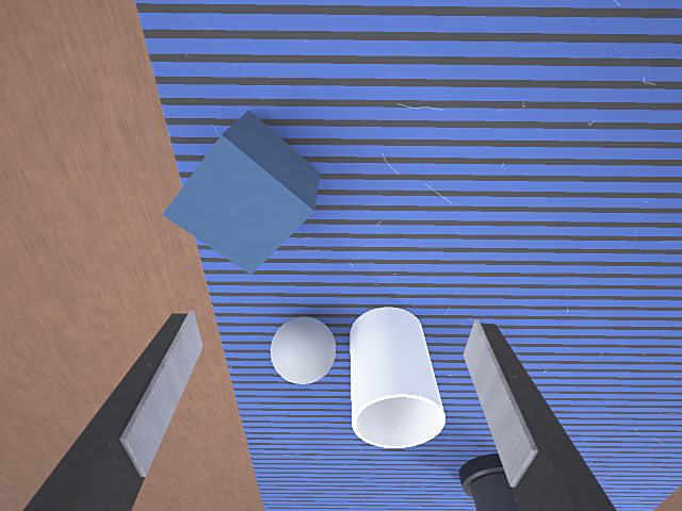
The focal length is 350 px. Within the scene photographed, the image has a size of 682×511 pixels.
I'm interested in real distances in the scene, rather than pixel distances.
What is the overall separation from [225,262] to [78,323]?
159.0 centimetres

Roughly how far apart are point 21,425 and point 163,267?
1.488 meters

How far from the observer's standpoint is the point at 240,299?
313mm

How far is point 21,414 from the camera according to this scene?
1848mm

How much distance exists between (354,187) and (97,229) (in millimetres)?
1309

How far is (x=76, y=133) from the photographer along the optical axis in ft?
3.464

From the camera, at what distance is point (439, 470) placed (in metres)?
0.476

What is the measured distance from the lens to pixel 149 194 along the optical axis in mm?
1162

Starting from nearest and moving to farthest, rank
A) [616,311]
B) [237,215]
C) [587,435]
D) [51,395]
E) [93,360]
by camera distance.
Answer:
1. [237,215]
2. [616,311]
3. [587,435]
4. [93,360]
5. [51,395]

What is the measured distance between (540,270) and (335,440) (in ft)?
1.026

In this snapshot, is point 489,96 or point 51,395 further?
point 51,395

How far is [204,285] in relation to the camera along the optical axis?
4.500 ft

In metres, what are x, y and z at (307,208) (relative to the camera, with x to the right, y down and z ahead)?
(-0.019, -0.026, 0.196)

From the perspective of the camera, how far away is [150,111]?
1.020m

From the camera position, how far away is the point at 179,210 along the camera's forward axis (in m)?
0.197

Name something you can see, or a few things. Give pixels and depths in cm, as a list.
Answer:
- mug (390, 374): 25.6 cm
- ball (303, 350): 27.9 cm
- cube (246, 194): 19.2 cm

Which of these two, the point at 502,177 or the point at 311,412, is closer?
the point at 502,177

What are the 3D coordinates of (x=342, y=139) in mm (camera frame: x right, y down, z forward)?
(1, -78, 236)
